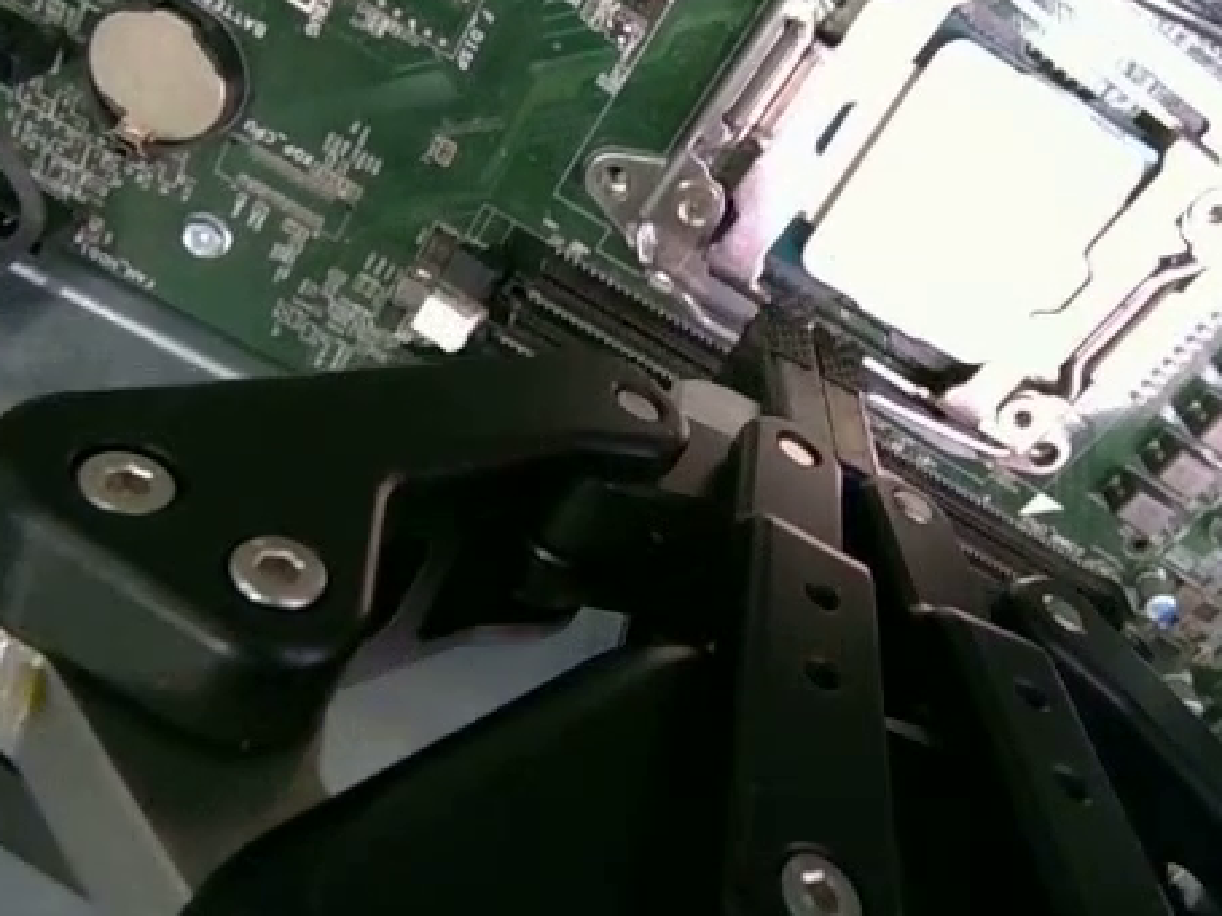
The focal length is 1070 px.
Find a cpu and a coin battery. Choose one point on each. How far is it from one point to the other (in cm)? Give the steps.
Cpu: at (992, 173), depth ≈ 16.2 cm
Coin battery: at (165, 65), depth ≈ 15.7 cm
Gap across the image ≈ 12.5 cm
Depth gap = 16.2 − 15.7 = 0.5 cm
Total distance = √(gap across the image² + depth gap²) = √(12.5² + 0.5²) = 12.5 cm
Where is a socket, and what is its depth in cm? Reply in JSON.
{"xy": [705, 143], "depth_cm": 16.4}
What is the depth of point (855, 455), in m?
0.129
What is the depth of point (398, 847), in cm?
6.2
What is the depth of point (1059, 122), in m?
0.158
